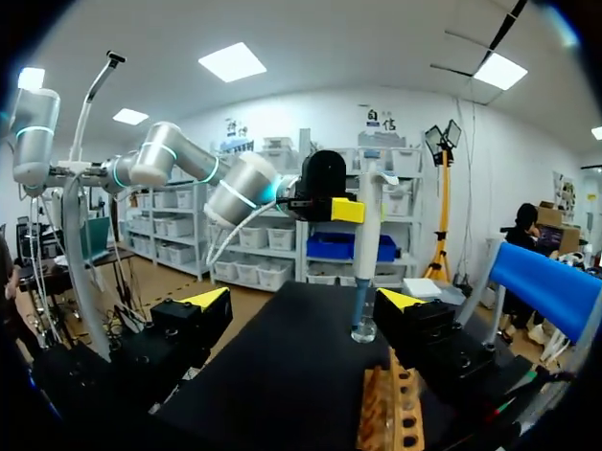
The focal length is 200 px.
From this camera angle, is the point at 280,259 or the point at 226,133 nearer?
the point at 280,259

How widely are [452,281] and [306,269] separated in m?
1.93

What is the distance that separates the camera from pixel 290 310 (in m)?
0.56

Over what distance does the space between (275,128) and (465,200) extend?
2648 mm

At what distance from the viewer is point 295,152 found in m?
2.20

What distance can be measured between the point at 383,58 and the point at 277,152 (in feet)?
5.26

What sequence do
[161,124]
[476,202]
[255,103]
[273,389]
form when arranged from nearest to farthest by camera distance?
[273,389], [161,124], [476,202], [255,103]

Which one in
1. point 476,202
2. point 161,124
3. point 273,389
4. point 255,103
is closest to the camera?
point 273,389

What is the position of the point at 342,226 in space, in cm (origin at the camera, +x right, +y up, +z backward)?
(50.4, -1.2, -241.8)

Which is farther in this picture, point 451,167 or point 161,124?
point 451,167

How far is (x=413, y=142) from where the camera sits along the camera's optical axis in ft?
6.63

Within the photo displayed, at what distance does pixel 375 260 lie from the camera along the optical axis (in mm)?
218

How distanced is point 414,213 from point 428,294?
1793 millimetres

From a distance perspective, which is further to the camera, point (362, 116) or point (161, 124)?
point (362, 116)

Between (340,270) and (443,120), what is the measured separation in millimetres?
2317

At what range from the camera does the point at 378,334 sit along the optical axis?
1.401 ft

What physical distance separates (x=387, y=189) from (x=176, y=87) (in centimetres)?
298.1

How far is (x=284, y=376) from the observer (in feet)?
0.99

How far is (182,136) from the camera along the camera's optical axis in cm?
49.1

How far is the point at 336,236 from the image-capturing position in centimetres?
227.5

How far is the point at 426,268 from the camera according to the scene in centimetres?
208.9

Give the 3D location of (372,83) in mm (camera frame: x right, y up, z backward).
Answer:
(915, 1820, -2015)

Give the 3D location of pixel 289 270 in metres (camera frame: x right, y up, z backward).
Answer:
(-0.123, -0.500, -2.213)
